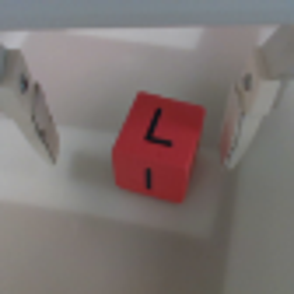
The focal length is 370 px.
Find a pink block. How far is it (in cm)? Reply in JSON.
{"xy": [159, 145], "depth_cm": 15.8}
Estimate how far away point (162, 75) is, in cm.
21.9
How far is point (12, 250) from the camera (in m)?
0.172
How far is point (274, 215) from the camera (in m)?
0.177
